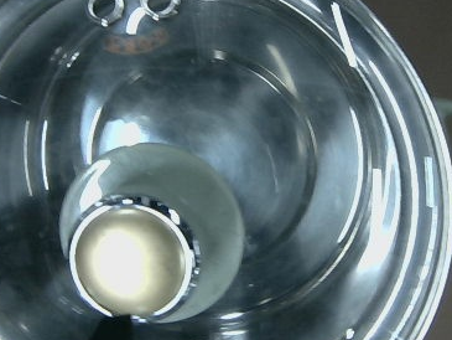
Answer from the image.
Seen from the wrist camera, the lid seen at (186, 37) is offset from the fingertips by 54 millimeters left.
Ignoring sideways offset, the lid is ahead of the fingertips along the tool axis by 172 millimeters.
